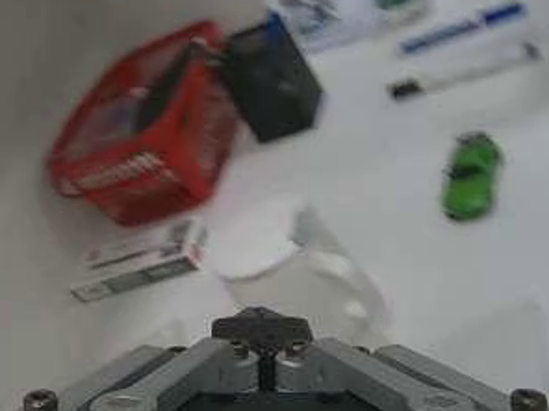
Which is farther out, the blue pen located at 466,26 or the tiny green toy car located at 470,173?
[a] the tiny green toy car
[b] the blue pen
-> b
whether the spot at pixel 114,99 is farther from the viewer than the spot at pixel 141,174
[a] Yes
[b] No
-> a
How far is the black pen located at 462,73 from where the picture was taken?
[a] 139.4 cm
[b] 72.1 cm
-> b
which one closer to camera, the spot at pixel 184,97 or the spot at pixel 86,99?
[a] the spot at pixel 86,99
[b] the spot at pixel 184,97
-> b
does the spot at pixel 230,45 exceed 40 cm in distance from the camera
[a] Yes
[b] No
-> a
